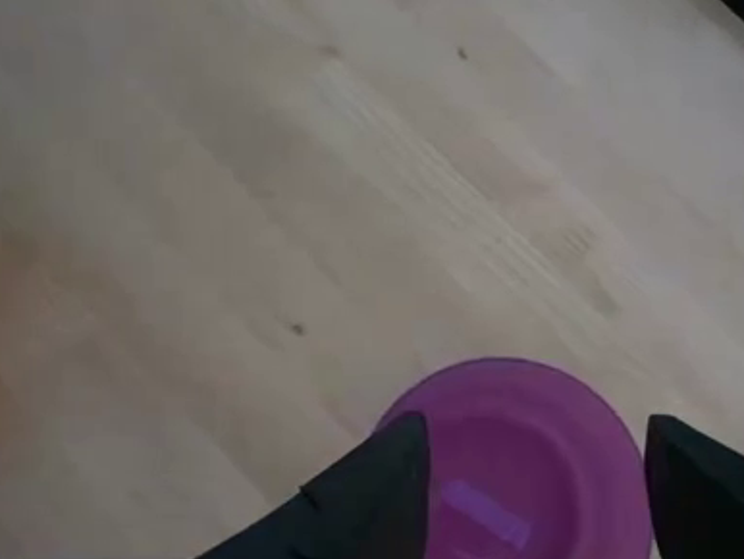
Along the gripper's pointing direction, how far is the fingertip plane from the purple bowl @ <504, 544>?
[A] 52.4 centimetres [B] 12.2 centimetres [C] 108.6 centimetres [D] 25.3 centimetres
[B]
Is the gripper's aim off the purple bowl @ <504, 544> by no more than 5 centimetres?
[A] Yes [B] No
[B]
